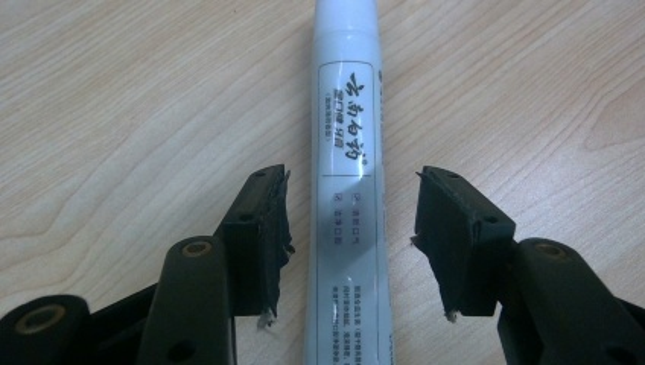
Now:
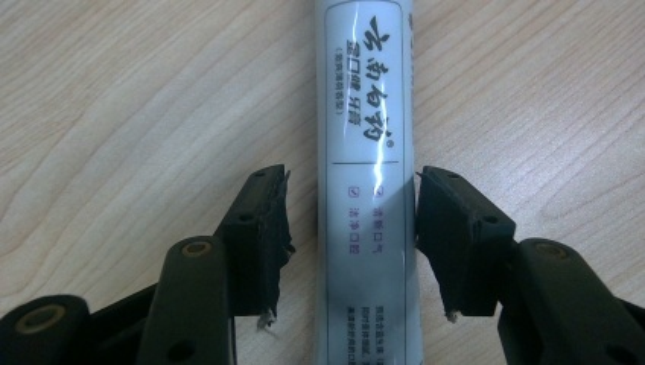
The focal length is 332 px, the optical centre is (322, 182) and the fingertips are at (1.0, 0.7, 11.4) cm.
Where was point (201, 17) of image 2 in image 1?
[223, 67]
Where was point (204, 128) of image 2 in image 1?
[222, 151]
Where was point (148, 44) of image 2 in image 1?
[181, 86]
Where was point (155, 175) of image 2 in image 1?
[182, 187]
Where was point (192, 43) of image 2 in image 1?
[216, 86]
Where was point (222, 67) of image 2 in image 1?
[239, 105]
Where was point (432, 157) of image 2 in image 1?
[400, 176]
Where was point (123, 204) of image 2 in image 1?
[155, 209]
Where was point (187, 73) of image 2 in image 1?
[212, 108]
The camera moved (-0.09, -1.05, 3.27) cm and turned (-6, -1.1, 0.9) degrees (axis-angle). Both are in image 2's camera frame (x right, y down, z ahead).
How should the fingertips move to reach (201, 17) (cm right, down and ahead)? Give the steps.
Match in image 1: (223, 67)
Lens distortion: small
Without the rotation = (223, 67) rotated by (6, 1.1, -0.9) degrees = (224, 29)
Disparity in x = 224 - 201 = 23 px
Pixels from centre = 224 - 322 = -98 px
Depth = (focal length · move right - pixels from centre · move ahead) / disparity = (332 · (-0.09) - (-98) · 3.27) / 23 = (-29.88 - (-320.46)) / 23 = 290.58 / 23 = 12.6 cm
Right of the camera = (x - centre x) · depth / focal length = (201 - 322) · 12.6 / 332 = -4.6 cm
Down from the camera = (y - centre y) · depth / focal length = (17 - 182) · 12.6 / 332 = -6.3 cm
From the fingertips = (right, down, depth) - fingertips = (-4.6, -6.3, 12.6) - (1.0, 0.7, 11.4) = (-5.6, -7.0, 1.2) cm
Is that point where the fingertips would close? no
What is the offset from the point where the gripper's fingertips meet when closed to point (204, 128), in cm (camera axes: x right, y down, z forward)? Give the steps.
Match in image 1: (222, 151)
Lens distortion: small
Without the rotation = (222, 151) rotated by (6, 1.1, -0.9) degrees = (227, 117)
Disparity in x = 227 - 204 = 23 px
Pixels from centre = 227 - 322 = -95 px
Depth = (focal length · move right - pixels from centre · move ahead) / disparity = (332 · (-0.09) - (-95) · 3.27) / 23 = (-29.88 - (-310.65)) / 23 = 280.77 / 23 = 12.2 cm
Right of the camera = (x - centre x) · depth / focal length = (204 - 322) · 12.2 / 332 = -4.3 cm
Down from the camera = (y - centre y) · depth / focal length = (128 - 182) · 12.2 / 332 = -2.0 cm
From the fingertips = (right, down, depth) - fingertips = (-4.3, -2.0, 12.2) - (1.0, 0.7, 11.4) = (-5.3, -2.7, 0.8) cm
Is that point where the fingertips would close? no
